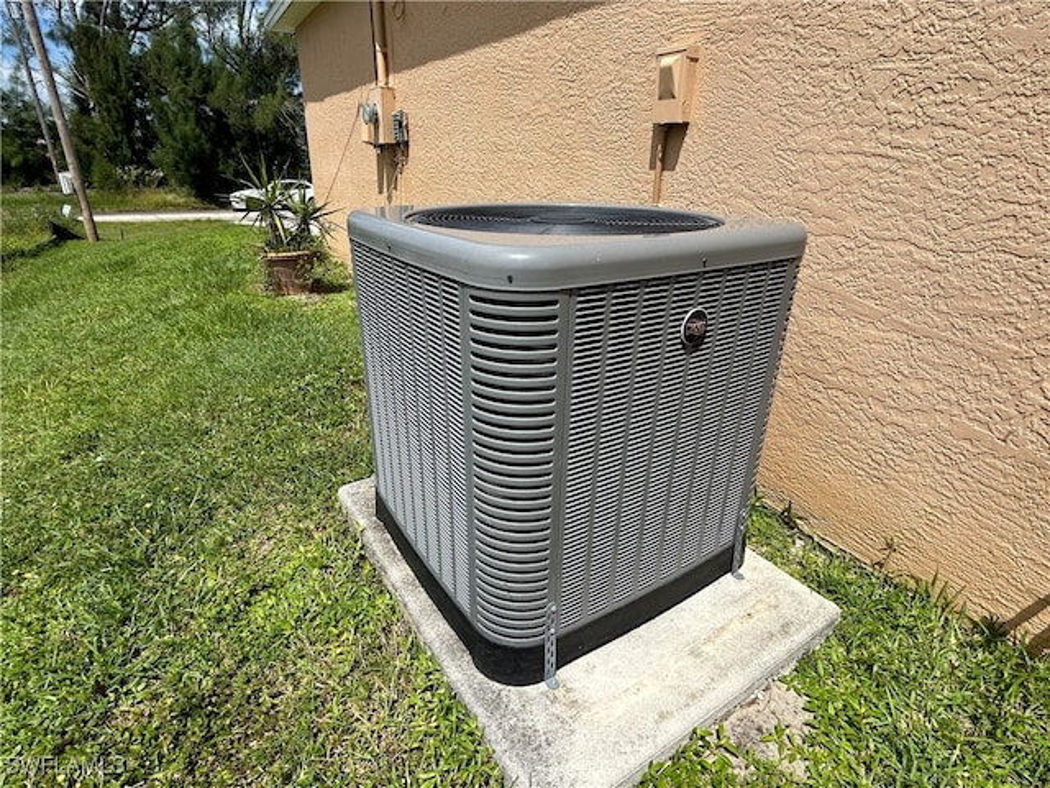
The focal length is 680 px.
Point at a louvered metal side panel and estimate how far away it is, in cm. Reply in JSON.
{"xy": [417, 407], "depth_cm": 133.7}
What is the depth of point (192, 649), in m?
1.49
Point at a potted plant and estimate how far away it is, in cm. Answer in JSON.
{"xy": [286, 229], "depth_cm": 457.5}
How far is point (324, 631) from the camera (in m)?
1.54
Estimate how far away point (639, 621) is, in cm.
143.6
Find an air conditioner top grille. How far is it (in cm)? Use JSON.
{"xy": [563, 219], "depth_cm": 164.9}
